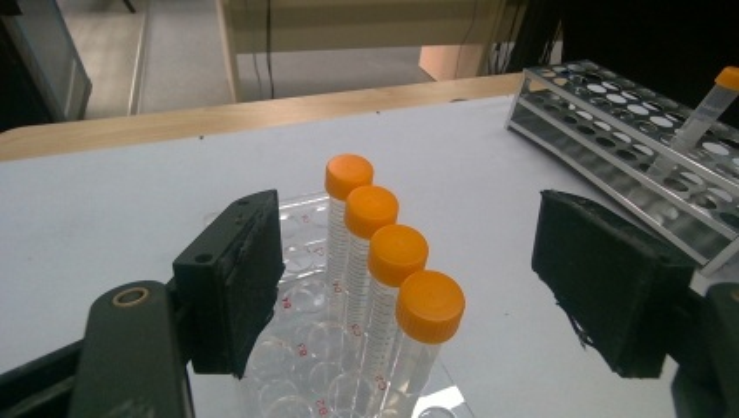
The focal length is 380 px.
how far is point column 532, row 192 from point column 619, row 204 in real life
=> 0.083 m
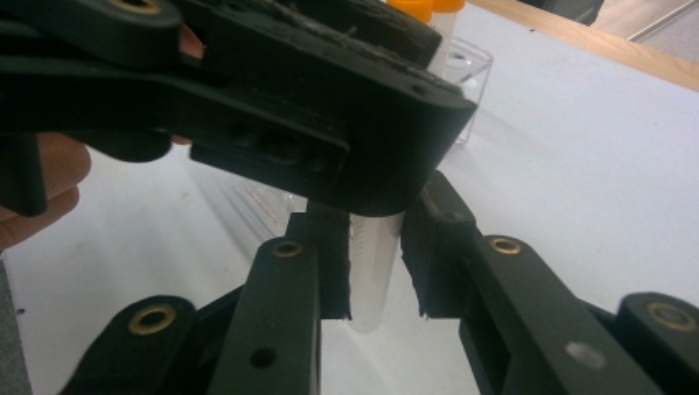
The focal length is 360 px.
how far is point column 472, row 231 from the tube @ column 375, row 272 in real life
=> 0.034 m
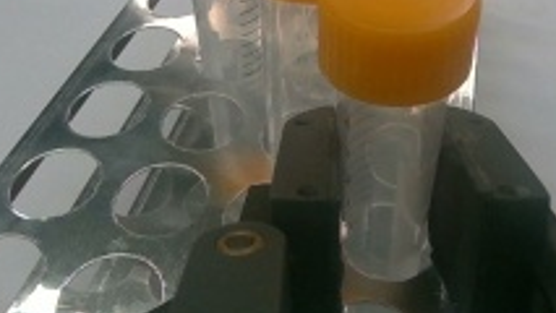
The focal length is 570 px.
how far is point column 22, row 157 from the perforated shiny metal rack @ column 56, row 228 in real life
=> 0.023 m
